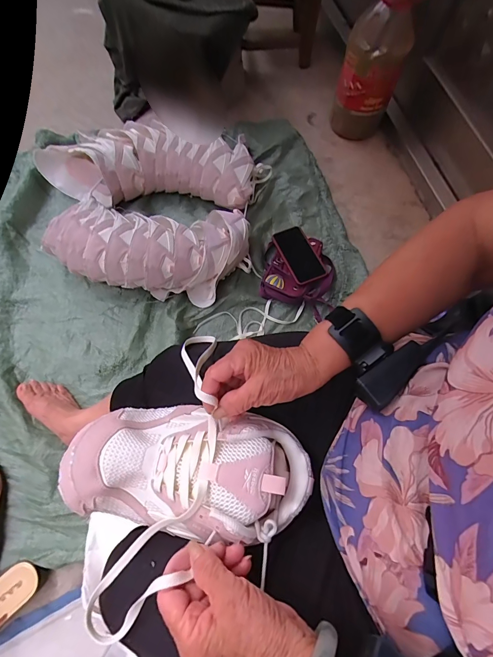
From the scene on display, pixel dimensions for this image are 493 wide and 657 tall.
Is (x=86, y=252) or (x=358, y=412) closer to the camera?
(x=358, y=412)

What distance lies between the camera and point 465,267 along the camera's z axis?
0.931 ft

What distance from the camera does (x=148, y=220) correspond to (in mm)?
730

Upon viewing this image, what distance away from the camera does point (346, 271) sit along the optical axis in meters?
0.847

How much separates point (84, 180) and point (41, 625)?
3.173 feet

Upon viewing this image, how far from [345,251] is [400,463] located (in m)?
0.691

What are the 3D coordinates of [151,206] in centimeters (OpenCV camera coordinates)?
(-25.9, -33.3, 90.1)

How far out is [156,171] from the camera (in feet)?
2.709

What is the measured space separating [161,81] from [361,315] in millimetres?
1085

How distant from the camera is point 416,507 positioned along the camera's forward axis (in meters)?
0.251

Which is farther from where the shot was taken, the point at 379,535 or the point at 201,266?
the point at 201,266

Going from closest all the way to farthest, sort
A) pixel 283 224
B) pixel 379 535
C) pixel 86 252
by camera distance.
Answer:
pixel 379 535 → pixel 86 252 → pixel 283 224

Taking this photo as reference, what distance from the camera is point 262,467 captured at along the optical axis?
316mm

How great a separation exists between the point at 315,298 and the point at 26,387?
669 mm

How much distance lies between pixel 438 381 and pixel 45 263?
2.952ft

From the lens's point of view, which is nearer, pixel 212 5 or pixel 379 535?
pixel 379 535

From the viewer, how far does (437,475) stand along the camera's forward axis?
0.228 meters

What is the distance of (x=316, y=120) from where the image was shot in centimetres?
107.2

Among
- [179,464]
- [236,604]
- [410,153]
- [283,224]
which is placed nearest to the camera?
[236,604]

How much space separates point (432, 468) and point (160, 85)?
4.039ft

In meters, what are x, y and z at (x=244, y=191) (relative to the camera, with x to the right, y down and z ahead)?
(-0.004, -0.349, 0.839)

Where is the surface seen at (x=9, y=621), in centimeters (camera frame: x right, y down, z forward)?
(-42.8, 53.1, 59.7)

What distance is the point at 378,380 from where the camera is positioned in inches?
11.88
